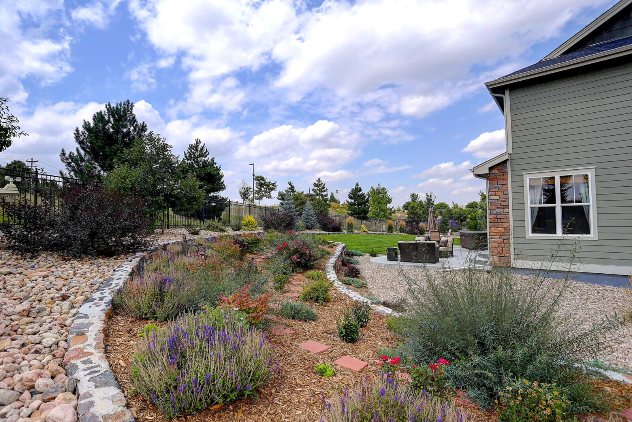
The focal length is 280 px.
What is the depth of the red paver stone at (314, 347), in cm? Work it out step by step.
Opposite edges: (299, 344), (329, 347)
Actual span ≈ 31.1 cm
Span in pixels = √((329 − 299)² + (347 − 344)²) = 30 px
Depth = focal length × actual span / span in pixels = 280 × 31.1 / 30 = 290.3 cm
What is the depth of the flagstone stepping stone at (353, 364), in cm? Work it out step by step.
Opposite edges: (337, 359), (364, 367)
Actual span ≈ 25.9 cm
Span in pixels = √((364 − 337)² + (367 − 359)²) = 28 px
Depth = focal length × actual span / span in pixels = 280 × 25.9 / 28 = 259.0 cm
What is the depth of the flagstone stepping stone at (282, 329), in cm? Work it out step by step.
Opposite edges: (269, 328), (295, 332)
Actual span ≈ 29.7 cm
Span in pixels = √((295 − 269)² + (332 − 328)²) = 26 px
Depth = focal length × actual span / span in pixels = 280 × 29.7 / 26 = 319.8 cm
